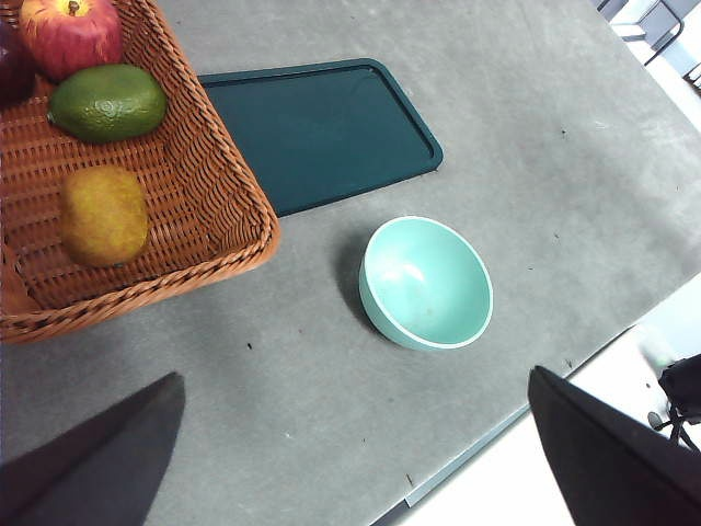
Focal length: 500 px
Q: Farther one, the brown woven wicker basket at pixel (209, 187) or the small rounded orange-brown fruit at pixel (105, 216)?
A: brown woven wicker basket
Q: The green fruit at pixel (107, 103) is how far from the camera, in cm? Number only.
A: 36.3
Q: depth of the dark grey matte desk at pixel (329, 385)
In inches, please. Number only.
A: 15.3
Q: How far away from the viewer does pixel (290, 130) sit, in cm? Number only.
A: 49.5
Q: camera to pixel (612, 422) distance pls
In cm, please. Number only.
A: 9.2
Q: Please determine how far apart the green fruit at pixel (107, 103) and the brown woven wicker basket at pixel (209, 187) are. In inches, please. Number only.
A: 3.6
